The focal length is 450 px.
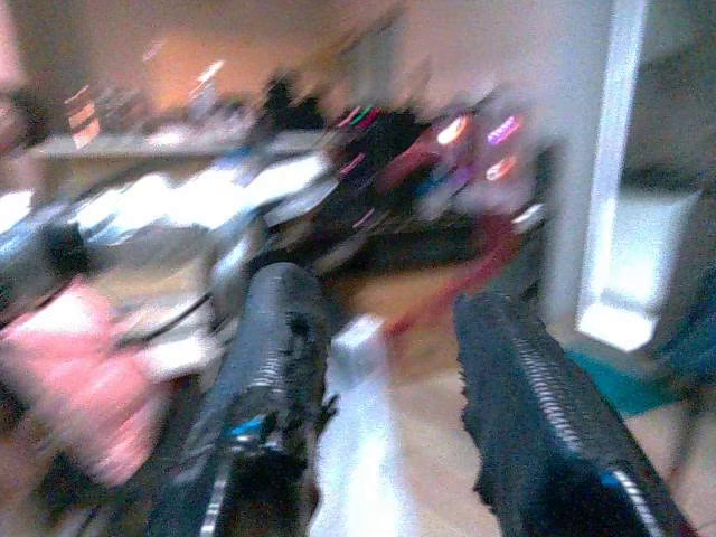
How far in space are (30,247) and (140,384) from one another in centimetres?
67.5

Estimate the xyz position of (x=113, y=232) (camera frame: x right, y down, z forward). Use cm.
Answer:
(-19.2, -2.5, 35.0)

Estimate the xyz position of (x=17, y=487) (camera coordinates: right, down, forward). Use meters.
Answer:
(-0.726, 0.474, 0.957)

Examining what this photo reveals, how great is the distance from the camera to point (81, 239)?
341 millimetres

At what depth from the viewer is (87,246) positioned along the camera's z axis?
13.53 inches

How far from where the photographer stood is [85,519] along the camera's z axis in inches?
39.66

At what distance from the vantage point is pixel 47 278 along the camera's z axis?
328 mm

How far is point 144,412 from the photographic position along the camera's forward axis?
90.9cm

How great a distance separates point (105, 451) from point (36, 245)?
73.6cm

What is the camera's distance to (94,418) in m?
0.859

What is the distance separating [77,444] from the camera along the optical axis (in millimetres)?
884

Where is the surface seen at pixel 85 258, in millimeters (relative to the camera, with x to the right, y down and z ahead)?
(-211, -4, 345)

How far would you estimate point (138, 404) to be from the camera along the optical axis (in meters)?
0.897

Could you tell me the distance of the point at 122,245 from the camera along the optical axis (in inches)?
13.91

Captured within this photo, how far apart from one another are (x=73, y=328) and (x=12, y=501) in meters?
0.455
